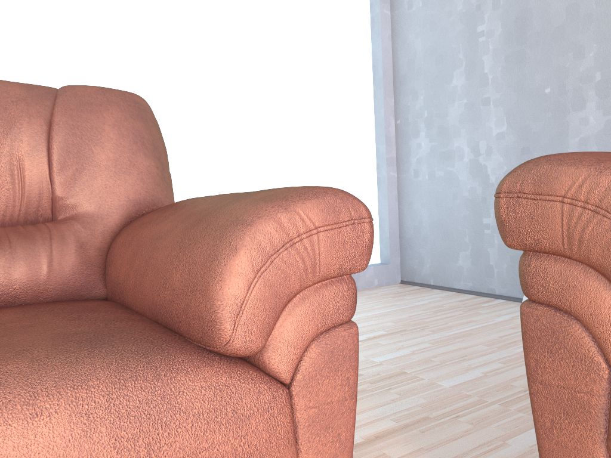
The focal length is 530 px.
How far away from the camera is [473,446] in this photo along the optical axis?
1253 mm

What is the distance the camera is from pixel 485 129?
9.51 ft

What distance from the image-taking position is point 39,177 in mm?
1125

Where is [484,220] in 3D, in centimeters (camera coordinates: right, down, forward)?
(100, -5, 295)

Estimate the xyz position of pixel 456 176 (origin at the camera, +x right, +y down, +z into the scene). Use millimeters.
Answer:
(884, -305, 3092)

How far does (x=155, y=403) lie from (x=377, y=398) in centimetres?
108

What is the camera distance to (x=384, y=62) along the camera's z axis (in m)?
3.43

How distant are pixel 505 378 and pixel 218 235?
1304 mm

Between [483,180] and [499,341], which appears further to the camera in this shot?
[483,180]

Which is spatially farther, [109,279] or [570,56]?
[570,56]

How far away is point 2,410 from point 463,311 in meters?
2.37

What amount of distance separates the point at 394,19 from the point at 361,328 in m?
2.10

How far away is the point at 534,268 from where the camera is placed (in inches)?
30.3

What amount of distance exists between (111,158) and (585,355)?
3.35ft

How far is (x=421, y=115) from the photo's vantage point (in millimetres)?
3288

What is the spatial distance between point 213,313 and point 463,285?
2.66 m

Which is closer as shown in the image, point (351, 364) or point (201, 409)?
point (201, 409)

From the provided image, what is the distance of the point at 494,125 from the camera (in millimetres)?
2851

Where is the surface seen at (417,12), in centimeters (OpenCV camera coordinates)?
(69, -133, 325)

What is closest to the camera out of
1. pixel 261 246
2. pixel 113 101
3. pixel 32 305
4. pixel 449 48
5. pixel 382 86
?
pixel 261 246

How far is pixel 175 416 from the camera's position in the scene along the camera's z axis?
0.62m

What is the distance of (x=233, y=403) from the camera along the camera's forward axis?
667 millimetres

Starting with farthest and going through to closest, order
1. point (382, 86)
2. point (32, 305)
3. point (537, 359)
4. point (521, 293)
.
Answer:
point (382, 86) → point (521, 293) → point (32, 305) → point (537, 359)
